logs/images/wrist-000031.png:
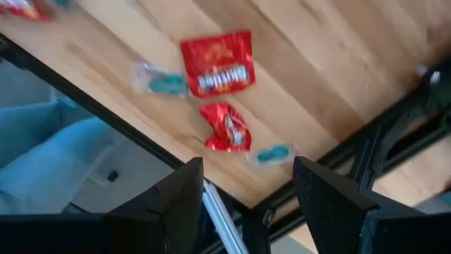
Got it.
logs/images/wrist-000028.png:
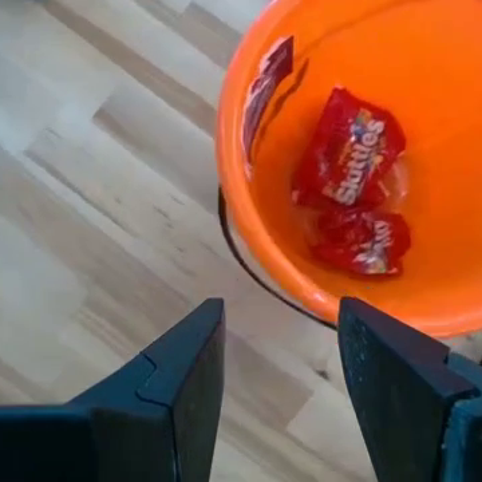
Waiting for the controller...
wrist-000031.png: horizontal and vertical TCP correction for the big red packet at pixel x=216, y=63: left by 27 millimetres, up by 31 millimetres
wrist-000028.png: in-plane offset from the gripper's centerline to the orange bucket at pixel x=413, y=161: right by 102 millimetres, up by 3 millimetres
